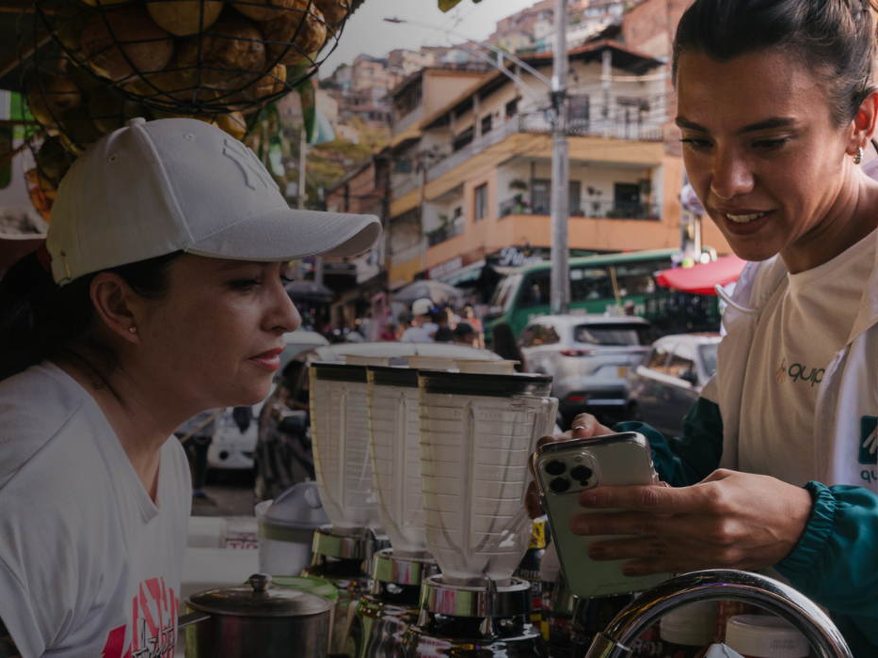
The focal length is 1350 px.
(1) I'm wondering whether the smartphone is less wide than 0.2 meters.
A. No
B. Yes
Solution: B
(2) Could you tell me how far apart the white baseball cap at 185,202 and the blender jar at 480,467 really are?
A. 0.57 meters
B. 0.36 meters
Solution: B
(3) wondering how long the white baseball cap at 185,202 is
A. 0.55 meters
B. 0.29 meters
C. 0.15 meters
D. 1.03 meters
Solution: B
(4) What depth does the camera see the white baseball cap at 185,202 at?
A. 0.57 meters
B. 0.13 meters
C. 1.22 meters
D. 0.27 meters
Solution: C
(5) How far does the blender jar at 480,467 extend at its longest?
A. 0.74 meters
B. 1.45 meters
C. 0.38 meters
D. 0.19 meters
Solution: D
